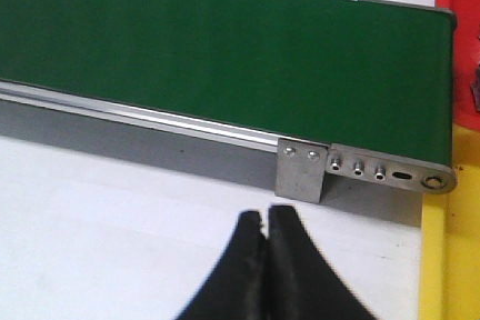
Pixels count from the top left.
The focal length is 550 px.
To line up with the yellow tray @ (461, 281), the gripper must shift right.
The fingertips would come level with the yellow tray after a forward move of 0.200 m.
Relative to where the jaws point in the wrist view, the yellow tray is 0.166 m down.
